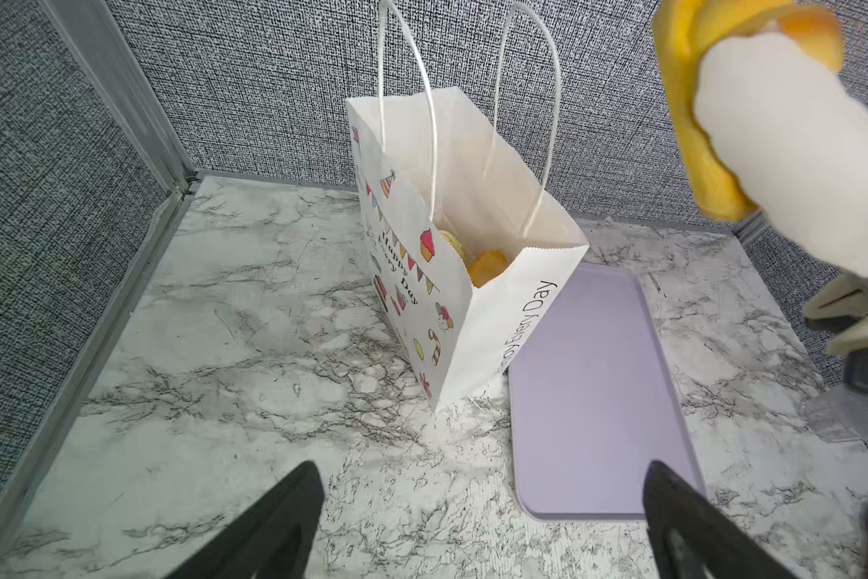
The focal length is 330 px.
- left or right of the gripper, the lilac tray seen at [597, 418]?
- Hmm, right.
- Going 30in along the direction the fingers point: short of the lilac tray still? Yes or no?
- no
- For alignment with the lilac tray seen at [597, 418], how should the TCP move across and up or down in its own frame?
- The gripper should go 6.8in right and 10.7in down.
